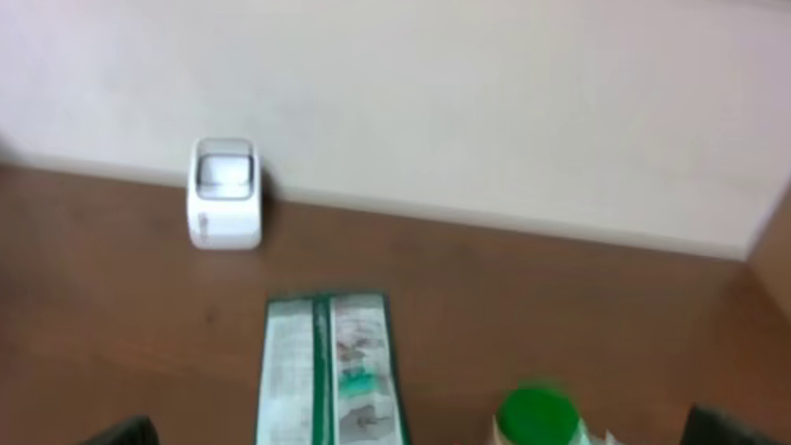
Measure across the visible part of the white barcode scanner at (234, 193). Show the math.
True span ≈ 8.9 cm
Opposite edges: (188, 193), (261, 193)
Span in the image = 261 - 188 = 73 px
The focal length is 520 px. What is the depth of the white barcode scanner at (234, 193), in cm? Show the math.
Depth = focal length × true span / span in the image = 520 × 8.9 / 73 = 63.4 cm
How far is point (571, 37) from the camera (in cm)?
63.9
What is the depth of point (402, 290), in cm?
65.8
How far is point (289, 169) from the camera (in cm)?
76.5
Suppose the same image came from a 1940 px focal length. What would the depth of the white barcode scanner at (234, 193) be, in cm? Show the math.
Depth = focal length × true span / span in the image = 1940 × 8.9 / 73 = 236.5 cm
